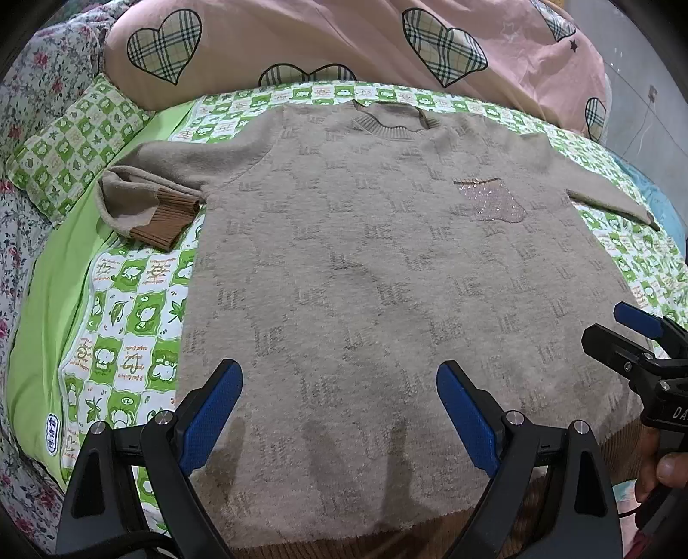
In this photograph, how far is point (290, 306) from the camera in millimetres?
201

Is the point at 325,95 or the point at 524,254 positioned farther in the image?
the point at 325,95

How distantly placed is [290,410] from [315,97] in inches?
20.18

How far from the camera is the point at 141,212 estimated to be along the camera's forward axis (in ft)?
0.89

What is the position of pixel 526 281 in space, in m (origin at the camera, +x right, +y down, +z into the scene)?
(0.186, -0.007, 0.215)

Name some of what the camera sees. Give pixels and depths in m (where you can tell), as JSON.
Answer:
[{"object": "beige knitted sweater", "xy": [366, 275], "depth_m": 0.218}, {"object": "green checked pillow", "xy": [73, 142]}, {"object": "sparkly chest pocket", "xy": [490, 200], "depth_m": 0.279}]

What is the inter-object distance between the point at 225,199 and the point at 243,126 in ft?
0.67

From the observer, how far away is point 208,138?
0.36 meters

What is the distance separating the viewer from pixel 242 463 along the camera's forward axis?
0.14m

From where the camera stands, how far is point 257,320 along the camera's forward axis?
194 mm

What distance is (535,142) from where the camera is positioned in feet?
1.04

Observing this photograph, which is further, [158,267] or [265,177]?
[265,177]

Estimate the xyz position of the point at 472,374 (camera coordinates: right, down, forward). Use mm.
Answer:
(97, 62, 168)

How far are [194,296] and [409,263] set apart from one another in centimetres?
19.0

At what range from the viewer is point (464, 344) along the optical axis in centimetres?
18.1

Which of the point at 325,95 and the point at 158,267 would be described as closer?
the point at 158,267

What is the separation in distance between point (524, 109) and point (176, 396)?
85.4 centimetres

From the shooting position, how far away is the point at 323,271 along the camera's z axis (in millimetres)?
220
